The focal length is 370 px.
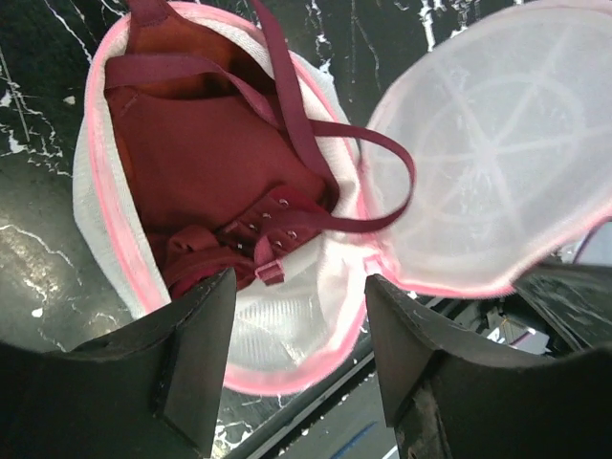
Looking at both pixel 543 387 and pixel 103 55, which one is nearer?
pixel 543 387

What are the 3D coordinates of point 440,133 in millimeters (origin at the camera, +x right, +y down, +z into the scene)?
(67, -50, 188)

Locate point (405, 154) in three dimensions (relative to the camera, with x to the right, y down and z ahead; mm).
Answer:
(51, -40, 191)

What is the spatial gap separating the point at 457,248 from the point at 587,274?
50 mm

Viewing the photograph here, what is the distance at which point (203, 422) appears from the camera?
10.2 cm

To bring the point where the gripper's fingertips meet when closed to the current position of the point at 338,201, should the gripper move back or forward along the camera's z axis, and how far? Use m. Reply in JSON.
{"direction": "forward", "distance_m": 0.049}

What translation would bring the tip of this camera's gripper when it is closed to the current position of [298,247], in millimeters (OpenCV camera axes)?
(-3, -11, 61)

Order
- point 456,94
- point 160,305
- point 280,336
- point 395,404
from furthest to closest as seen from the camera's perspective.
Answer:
point 280,336 → point 456,94 → point 160,305 → point 395,404

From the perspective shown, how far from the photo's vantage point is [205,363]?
0.103 m

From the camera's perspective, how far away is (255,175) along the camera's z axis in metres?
0.194

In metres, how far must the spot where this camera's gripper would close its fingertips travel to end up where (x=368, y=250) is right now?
0.059

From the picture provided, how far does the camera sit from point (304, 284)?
0.211 metres

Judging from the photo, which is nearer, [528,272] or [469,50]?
[528,272]

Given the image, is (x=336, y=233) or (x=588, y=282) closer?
(x=588, y=282)

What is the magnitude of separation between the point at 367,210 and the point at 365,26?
0.520 feet

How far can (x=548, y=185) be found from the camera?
0.155 m

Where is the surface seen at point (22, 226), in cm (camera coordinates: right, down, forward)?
(-16.0, -0.4, 20.7)

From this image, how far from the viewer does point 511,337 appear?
0.491 metres

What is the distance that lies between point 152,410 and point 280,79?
141 mm

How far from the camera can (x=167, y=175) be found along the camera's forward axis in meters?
0.190

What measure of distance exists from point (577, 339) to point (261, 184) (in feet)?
0.515

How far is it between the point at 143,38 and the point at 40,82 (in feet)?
0.289

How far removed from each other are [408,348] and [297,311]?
0.124 meters

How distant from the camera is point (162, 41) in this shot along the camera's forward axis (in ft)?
0.494

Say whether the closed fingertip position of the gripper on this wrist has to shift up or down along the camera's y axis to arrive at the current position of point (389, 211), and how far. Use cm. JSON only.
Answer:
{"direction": "up", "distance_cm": 3.0}

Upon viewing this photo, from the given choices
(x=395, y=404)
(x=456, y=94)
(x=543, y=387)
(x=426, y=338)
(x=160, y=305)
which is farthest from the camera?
(x=456, y=94)

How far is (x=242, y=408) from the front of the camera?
0.315 meters
